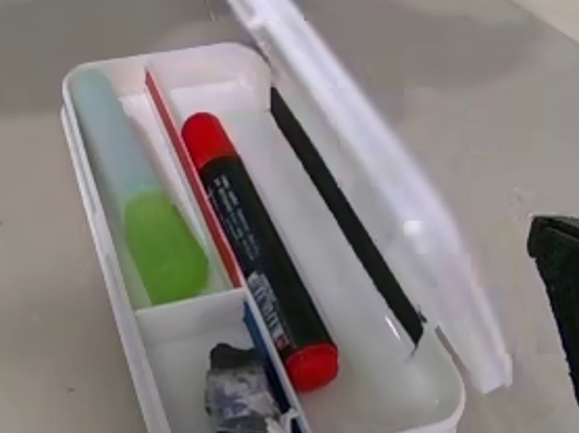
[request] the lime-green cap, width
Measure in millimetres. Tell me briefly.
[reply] Maybe 22 millimetres.
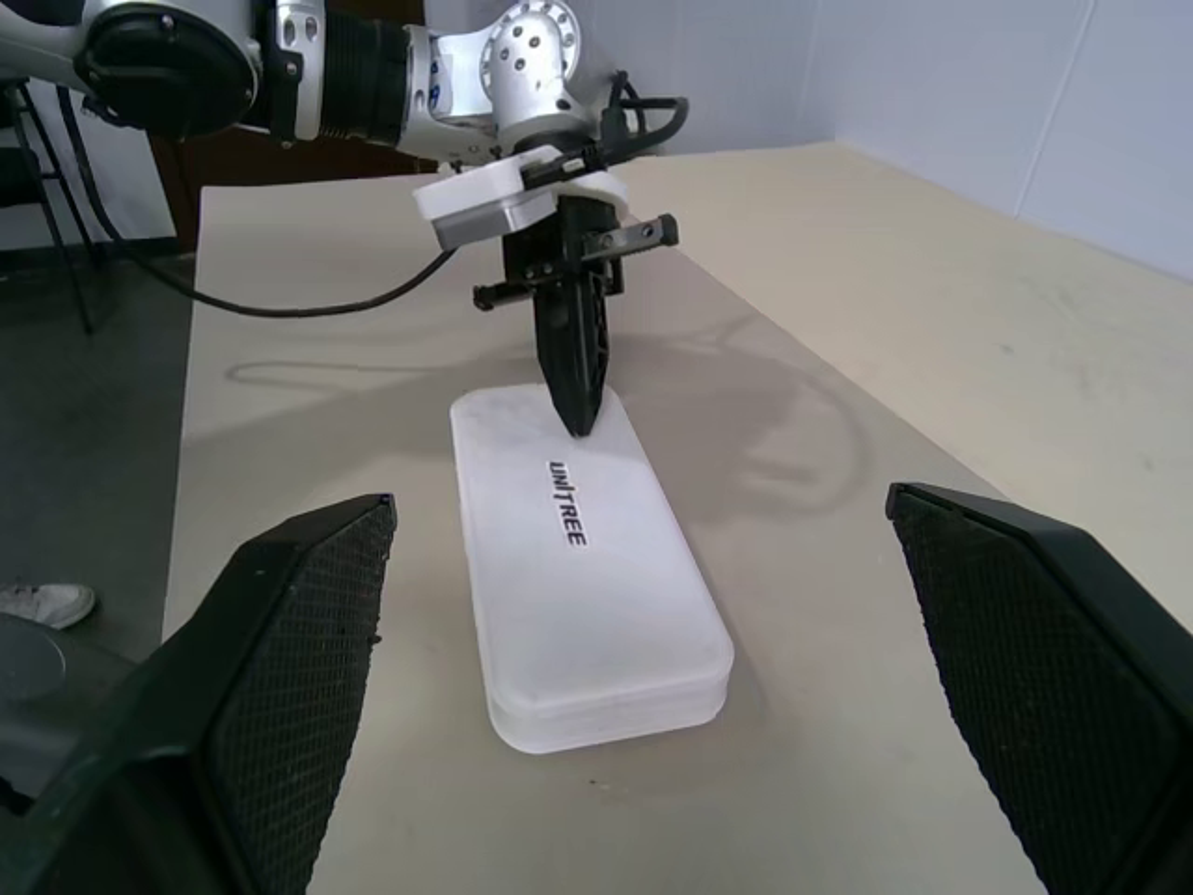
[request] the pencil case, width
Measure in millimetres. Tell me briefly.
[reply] Maybe 81 millimetres.
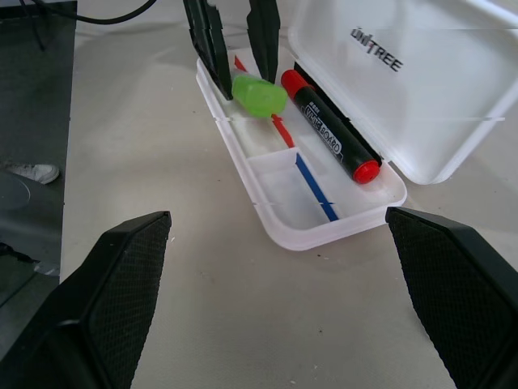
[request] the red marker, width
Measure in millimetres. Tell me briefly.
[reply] Maybe 18 millimetres.
